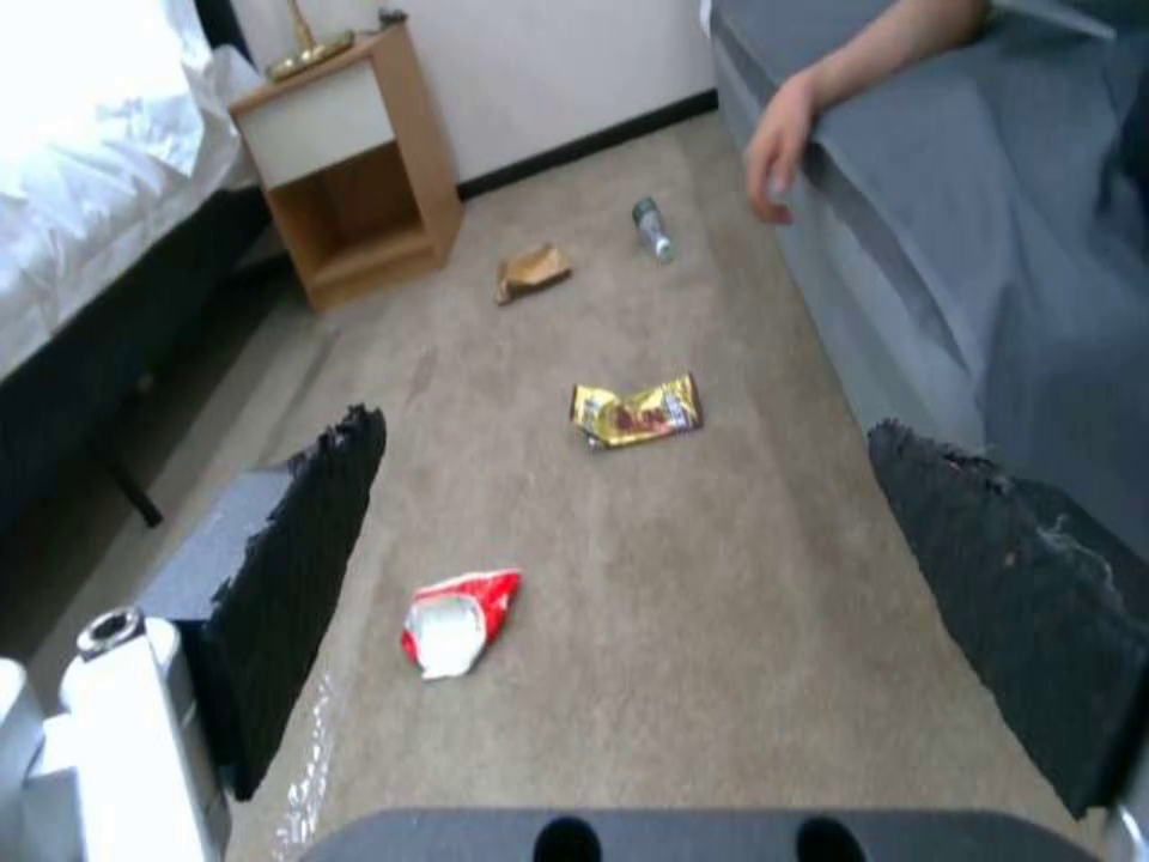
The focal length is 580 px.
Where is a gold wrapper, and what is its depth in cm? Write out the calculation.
Location: (637, 412)
Opposite edges: (571, 419), (700, 405)
Size in the image = sqrt((700 - 571)**2 + (419 - 405)**2) = 130 px
True size ~ 19.8 cm
Depth = focal length * true size / size in the image = 580 * 19.8 / 130 = 88.3 cm
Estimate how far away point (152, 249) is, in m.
1.228
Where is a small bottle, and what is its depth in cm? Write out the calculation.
Location: (654, 228)
Opposite edges: (640, 199), (664, 259)
Size in the image = sqrt((664 - 640)**2 + (259 - 199)**2) = 65 px
True size ~ 14.3 cm
Depth = focal length * true size / size in the image = 580 * 14.3 / 65 = 127.6 cm
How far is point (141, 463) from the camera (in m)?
1.362
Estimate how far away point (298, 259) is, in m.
1.589
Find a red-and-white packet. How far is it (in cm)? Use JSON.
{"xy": [459, 619], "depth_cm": 73.3}
